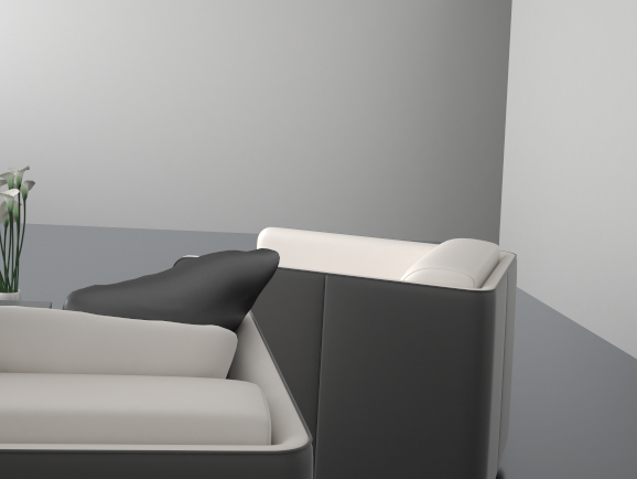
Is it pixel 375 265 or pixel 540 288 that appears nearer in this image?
pixel 375 265

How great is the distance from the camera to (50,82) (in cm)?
744

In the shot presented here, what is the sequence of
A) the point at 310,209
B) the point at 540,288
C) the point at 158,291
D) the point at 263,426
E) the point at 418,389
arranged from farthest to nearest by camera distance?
1. the point at 310,209
2. the point at 540,288
3. the point at 418,389
4. the point at 158,291
5. the point at 263,426

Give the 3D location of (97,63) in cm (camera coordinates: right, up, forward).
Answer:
(-174, 137, 747)

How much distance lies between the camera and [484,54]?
311 inches

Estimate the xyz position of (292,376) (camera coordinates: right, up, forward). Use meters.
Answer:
(-0.07, -0.37, 2.76)

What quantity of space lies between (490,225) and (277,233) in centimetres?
489

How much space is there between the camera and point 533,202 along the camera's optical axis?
6042 mm

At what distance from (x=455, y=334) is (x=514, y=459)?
898 millimetres

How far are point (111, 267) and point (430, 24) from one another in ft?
11.1

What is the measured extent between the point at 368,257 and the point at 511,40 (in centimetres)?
353

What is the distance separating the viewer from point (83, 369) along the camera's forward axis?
1.53 meters

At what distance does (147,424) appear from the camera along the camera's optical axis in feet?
4.57

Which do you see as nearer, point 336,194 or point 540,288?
point 540,288

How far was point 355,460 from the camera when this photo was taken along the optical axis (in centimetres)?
274

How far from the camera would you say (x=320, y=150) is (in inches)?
308

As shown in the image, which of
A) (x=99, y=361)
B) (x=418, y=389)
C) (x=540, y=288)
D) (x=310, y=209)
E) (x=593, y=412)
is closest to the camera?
(x=99, y=361)

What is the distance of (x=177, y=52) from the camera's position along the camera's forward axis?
754 cm

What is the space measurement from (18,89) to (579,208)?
4.39 metres

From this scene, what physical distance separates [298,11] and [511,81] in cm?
202

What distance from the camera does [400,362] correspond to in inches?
105

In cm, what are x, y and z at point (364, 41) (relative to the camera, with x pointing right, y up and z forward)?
(38, 159, 774)

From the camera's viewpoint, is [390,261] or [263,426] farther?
[390,261]
